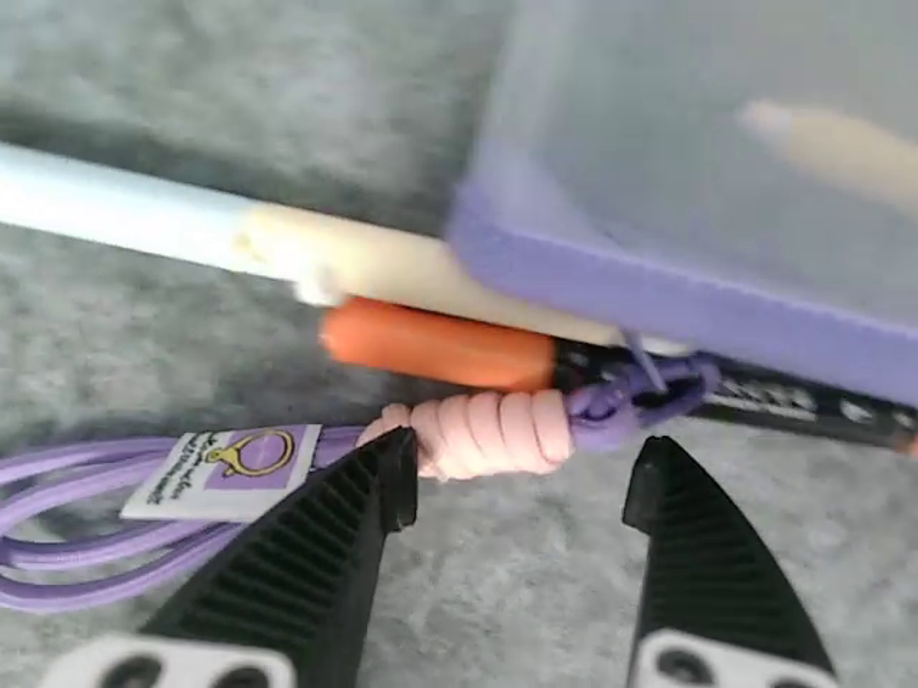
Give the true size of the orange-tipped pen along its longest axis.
4.5 cm.
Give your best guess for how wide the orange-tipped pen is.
1.3 cm.
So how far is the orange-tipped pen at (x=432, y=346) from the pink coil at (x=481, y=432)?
1.9 cm.
